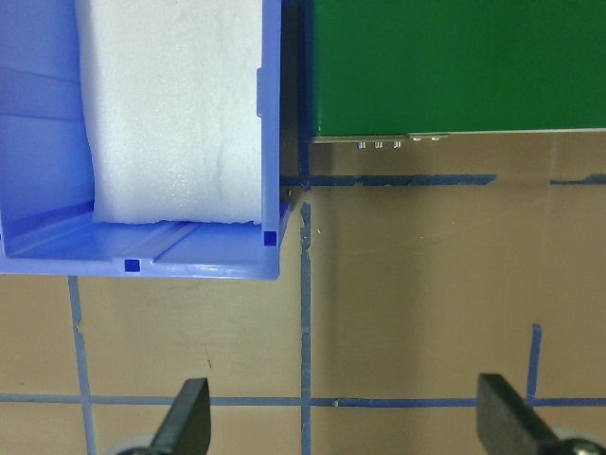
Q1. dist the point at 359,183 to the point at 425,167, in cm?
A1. 6.5 cm.

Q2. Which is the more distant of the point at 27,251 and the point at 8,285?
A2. The point at 8,285.

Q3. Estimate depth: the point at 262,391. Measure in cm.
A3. 47.4 cm.

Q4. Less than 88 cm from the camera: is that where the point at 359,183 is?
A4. Yes.

